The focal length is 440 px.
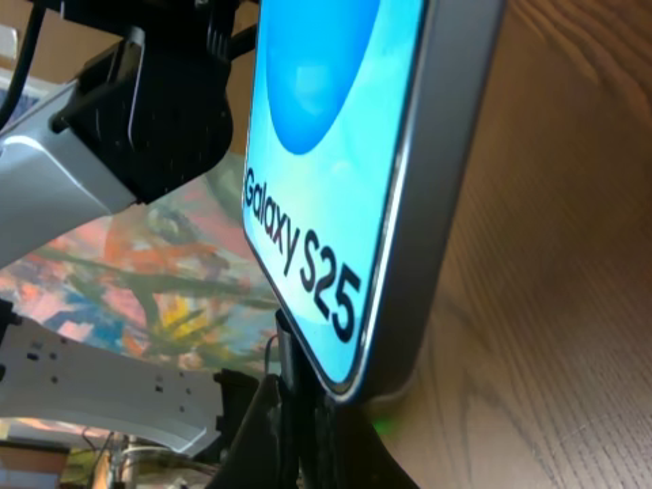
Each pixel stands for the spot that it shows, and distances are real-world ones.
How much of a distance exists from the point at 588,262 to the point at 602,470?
0.131m

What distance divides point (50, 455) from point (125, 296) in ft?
2.375

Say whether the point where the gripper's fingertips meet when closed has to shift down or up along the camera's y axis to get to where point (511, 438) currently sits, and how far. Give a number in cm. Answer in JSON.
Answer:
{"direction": "down", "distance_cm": 10.8}

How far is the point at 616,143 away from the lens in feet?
1.050

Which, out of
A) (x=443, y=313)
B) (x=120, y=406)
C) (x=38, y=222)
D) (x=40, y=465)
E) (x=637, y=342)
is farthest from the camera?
(x=40, y=465)

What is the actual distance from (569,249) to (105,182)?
30.9 centimetres

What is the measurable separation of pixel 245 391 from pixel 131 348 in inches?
42.98

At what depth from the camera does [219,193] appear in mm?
969

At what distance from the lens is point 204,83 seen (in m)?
0.183

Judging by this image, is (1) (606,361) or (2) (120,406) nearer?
(1) (606,361)

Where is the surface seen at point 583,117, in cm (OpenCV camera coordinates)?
(19.2, -9.5, 34.5)

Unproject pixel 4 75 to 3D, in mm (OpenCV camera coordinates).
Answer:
(-542, -286, 693)

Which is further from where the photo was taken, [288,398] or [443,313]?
[443,313]

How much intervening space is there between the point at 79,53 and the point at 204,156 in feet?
2.005

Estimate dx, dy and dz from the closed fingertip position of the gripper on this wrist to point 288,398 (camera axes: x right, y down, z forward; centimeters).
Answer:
(0.1, -0.6, -1.3)

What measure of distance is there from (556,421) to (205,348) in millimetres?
1276

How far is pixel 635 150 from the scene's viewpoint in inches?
12.15

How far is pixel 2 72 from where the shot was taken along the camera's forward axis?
68.9cm

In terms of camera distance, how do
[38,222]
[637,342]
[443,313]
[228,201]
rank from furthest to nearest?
[228,201] → [443,313] → [637,342] → [38,222]

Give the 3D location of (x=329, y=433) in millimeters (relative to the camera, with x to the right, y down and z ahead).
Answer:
(0, 30, 69)

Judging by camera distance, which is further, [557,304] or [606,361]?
[557,304]

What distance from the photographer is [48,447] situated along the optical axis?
55.04 inches

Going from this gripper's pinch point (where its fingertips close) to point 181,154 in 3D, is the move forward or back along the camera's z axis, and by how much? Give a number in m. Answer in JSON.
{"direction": "forward", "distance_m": 0.102}

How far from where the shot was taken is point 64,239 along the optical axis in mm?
977

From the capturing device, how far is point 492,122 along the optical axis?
16.59 inches

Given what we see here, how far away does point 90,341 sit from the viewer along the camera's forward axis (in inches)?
50.83

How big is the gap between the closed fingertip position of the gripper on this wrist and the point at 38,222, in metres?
0.182
